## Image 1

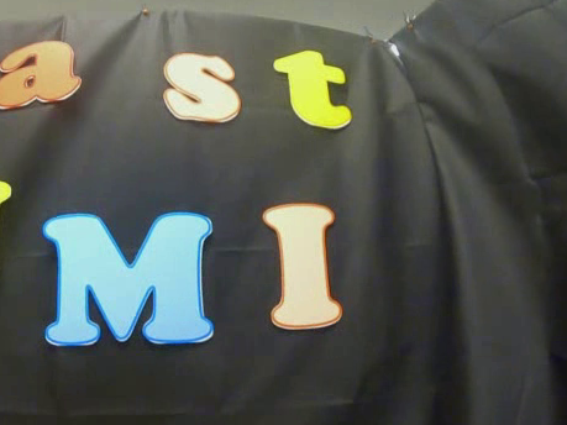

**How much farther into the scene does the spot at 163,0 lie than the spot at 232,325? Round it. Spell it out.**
One hundred five centimetres

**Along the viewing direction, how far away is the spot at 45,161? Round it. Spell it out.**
Seventy-three centimetres

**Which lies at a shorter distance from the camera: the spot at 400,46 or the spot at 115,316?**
The spot at 115,316

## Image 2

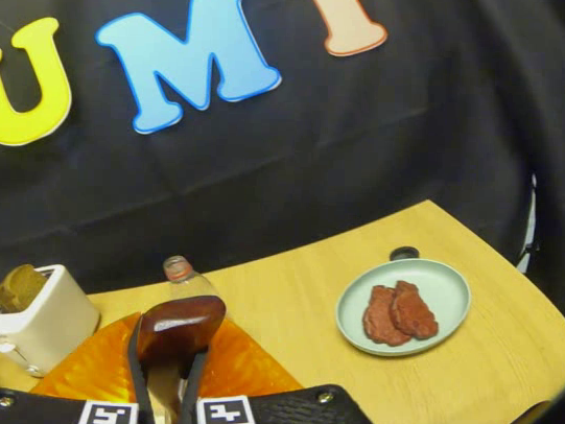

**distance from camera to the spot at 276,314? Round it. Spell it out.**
Fifty-three centimetres

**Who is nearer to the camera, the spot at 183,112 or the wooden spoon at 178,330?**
The wooden spoon at 178,330

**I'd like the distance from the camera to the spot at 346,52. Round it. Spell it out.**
Sixty-five centimetres

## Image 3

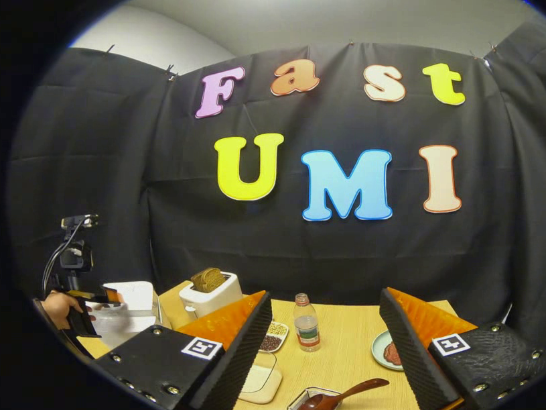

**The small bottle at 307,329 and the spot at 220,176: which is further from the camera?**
The spot at 220,176

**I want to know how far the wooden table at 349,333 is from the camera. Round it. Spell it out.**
Forty-nine centimetres

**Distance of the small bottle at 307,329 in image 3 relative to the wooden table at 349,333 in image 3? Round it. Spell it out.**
Seventeen centimetres

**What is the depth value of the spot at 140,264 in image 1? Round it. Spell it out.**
Seventy-two centimetres

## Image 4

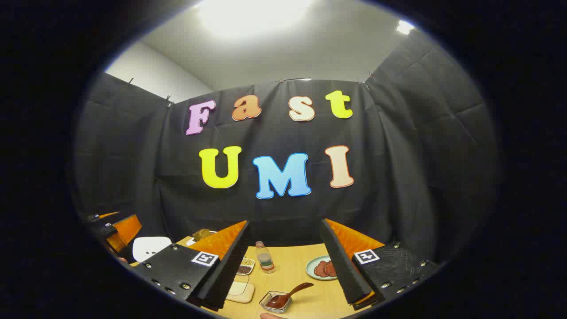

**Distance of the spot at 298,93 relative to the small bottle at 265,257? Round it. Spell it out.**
One hundred eighteen centimetres

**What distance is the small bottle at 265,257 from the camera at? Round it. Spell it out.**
Forty-four centimetres

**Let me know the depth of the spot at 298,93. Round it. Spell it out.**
Ninety-nine centimetres

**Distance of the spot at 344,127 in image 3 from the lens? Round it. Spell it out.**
Seventy-five centimetres

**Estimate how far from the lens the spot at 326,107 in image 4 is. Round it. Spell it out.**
Ninety-four centimetres

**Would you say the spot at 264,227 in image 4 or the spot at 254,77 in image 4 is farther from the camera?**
The spot at 254,77 in image 4

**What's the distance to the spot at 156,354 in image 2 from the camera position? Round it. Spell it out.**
Ten centimetres

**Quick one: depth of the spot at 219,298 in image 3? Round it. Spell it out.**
Fifty-eight centimetres

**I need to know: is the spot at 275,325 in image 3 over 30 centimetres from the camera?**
Yes

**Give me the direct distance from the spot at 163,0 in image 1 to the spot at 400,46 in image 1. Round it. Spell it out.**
One hundred thirty-four centimetres

